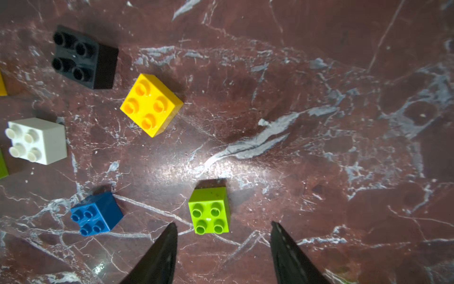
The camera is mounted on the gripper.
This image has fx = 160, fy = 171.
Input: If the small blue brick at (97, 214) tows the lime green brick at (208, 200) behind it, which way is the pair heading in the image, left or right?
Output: left
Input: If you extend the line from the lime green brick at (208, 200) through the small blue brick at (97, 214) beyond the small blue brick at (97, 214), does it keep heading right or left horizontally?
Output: left
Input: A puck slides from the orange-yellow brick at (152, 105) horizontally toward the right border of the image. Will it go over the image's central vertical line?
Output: yes
